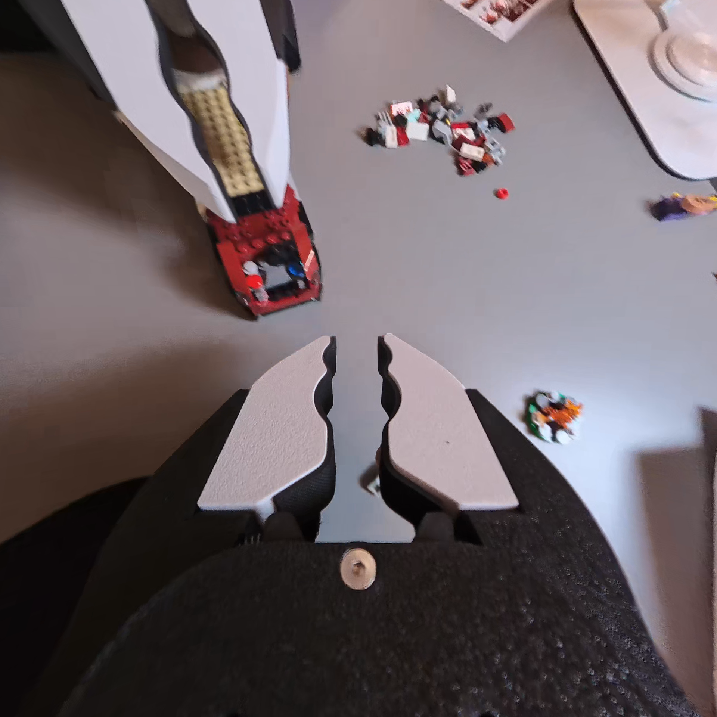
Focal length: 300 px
Say whether pixel column 698, row 696 is located less than 40 centimetres from the camera that shot this. (Y/N)
=> Y
Pixel column 259, row 500 and pixel column 359, row 62: how much farther off is the second one (centimetres)? Number only.
=> 19
How far into the scene is pixel column 209, row 117, counting from the camera (centimetres)? Number only.
=> 19
What is the true 3D distance from pixel column 166, row 189 to pixel column 176, row 176 (centimetres)? Number only.
=> 9
How far away does pixel column 176, row 176 sit from the point where this was shot (centimetres)? Number only.
=> 14
I'd like to know the distance between pixel column 209, row 117 and pixel column 698, row 696. I need it in centimetres. Number only.
=> 44
Which one's further back, pixel column 166, row 189 or pixel column 5, row 361?
=> pixel column 166, row 189
From pixel column 359, row 62, how far is pixel column 259, row 500 (centimetres)? Number only.
=> 34
